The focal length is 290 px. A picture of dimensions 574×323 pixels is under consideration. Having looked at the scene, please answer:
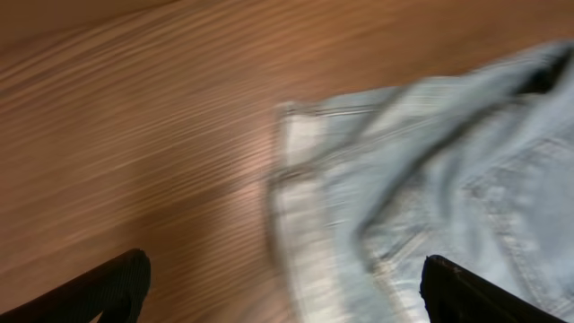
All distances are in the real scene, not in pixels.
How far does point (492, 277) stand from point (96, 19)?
0.435 m

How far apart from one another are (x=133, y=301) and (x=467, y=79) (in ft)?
1.115

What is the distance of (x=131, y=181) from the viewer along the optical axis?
236mm

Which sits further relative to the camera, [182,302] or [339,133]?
[339,133]

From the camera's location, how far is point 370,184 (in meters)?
0.272

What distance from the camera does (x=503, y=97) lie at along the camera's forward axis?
30.5cm

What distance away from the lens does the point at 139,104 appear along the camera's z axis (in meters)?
0.242

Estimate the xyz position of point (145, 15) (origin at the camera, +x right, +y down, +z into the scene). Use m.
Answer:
(-0.122, -0.126, 0.248)

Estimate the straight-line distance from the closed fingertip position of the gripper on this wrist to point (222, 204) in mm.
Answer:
161

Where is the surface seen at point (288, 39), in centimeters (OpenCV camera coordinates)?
(0.0, -11.4, 26.9)

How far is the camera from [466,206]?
0.287 meters

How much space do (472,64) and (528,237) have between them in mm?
188

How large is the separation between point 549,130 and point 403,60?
0.598ft

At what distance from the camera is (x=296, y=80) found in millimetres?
267

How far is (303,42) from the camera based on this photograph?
27.1 centimetres

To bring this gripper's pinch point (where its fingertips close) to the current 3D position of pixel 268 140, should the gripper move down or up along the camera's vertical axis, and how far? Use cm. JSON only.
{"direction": "up", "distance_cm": 5.3}

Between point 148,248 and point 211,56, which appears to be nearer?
point 148,248

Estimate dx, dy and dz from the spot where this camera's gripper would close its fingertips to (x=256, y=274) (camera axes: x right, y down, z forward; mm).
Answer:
(-26, 62, 152)

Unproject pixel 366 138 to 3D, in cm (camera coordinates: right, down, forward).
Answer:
(7.4, -2.2, 27.4)

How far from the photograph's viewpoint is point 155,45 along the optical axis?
24.8 cm

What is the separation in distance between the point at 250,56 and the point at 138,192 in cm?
15.0

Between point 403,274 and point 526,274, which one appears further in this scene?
point 526,274

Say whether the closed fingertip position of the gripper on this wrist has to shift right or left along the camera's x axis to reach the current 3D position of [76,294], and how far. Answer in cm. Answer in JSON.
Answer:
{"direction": "left", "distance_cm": 4.6}

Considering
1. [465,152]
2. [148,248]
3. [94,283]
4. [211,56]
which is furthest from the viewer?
[465,152]

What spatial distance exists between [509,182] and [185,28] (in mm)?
351

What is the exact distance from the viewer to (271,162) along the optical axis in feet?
0.843

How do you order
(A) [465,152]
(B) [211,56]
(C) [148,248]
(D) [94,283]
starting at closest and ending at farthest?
(D) [94,283] → (C) [148,248] → (B) [211,56] → (A) [465,152]
